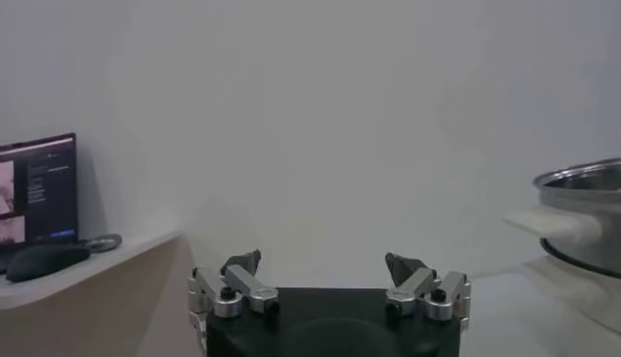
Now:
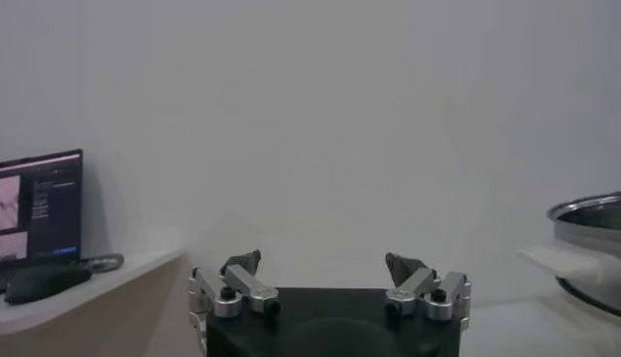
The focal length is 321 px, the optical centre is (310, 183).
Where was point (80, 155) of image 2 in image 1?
[73, 139]
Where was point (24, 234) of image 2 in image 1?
[21, 218]
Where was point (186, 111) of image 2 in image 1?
[178, 92]
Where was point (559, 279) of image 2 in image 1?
[542, 241]
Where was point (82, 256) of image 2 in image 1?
[81, 237]
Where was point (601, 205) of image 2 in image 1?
[584, 173]
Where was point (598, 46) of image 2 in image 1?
[589, 17]
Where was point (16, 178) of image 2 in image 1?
[10, 163]
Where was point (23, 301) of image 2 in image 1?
[25, 278]
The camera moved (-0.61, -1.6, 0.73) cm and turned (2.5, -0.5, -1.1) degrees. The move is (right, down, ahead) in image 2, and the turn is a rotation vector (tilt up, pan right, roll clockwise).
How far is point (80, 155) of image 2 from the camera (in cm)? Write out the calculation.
Same point in image 1: (73, 139)
Lens distortion: small
Corrected for the turn = (73, 139) rotated by (-2.5, 0.5, 1.1) degrees = (79, 149)
Shift in y = 149 − 155 = -6 px, too small to triangulate
Depth ≈ 72.7 cm
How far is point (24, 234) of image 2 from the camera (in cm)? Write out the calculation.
Same point in image 1: (21, 218)
Lens distortion: small
Corrected for the turn = (21, 218) rotated by (-2.5, 0.5, 1.1) degrees = (24, 226)
Shift in y = 226 − 234 = -8 px, too small to triangulate
Depth ≈ 70.6 cm
